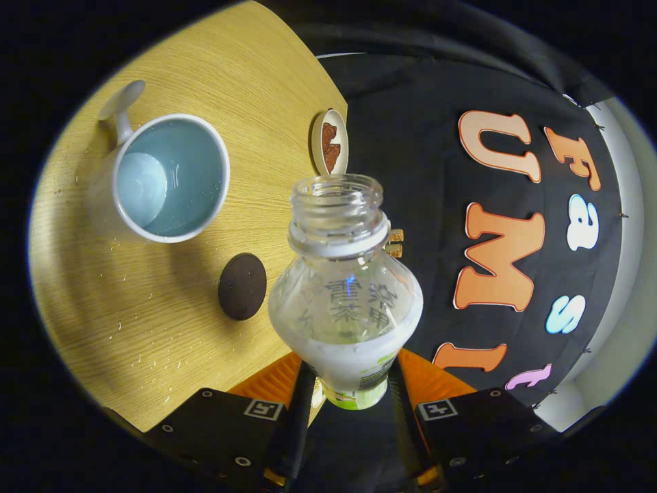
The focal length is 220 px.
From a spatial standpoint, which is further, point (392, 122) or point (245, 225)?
point (392, 122)

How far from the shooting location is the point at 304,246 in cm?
7.3

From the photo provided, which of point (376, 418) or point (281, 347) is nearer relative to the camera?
point (281, 347)

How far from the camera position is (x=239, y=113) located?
21.3cm

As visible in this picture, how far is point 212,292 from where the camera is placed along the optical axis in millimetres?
225

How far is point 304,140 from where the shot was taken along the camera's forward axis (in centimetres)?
39.3

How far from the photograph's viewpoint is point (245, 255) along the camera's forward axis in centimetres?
27.9

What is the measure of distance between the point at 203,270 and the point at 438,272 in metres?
0.601

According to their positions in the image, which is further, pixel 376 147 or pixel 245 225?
pixel 376 147

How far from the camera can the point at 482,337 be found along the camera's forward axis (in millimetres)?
558

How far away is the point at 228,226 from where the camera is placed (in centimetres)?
24.9

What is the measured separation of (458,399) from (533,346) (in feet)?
2.980

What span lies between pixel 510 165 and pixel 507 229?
0.251 meters

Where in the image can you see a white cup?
(166, 179)

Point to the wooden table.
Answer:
(136, 329)

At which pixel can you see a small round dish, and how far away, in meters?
(329,141), 0.478 meters

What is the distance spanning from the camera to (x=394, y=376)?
99 millimetres

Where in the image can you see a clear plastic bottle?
[348,294]

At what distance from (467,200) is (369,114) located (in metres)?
0.466

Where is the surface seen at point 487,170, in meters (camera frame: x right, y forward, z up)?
(0.479, 0.528, 0.278)

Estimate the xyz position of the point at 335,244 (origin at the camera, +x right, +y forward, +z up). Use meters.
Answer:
(0.002, 0.070, 0.001)

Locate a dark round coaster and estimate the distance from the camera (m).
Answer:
(242, 287), 0.276 m
